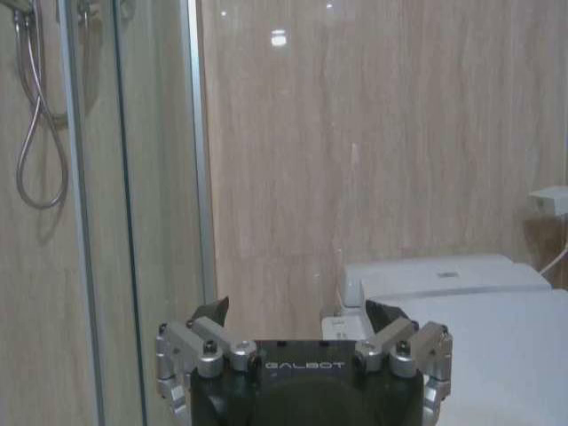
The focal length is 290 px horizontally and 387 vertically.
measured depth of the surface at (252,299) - 83.2 centimetres
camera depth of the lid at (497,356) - 47.7 centimetres
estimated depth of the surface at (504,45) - 82.3 centimetres
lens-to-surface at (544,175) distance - 82.2 centimetres
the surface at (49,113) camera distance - 83.7 centimetres
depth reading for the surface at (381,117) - 83.7 centimetres
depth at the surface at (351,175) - 83.7 centimetres
